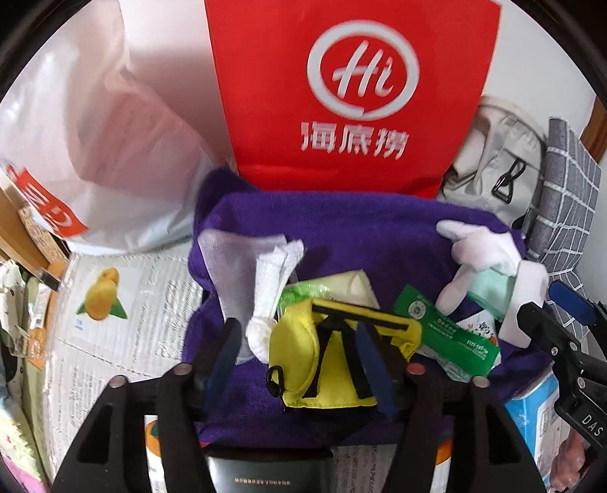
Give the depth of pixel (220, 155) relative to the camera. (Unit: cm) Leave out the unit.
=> 22.7
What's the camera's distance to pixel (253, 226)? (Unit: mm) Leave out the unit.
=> 221
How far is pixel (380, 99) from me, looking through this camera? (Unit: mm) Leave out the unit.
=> 155
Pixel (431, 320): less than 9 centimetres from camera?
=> No
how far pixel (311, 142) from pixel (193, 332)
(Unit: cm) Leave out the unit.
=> 18.2
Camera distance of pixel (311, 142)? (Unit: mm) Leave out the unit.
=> 196
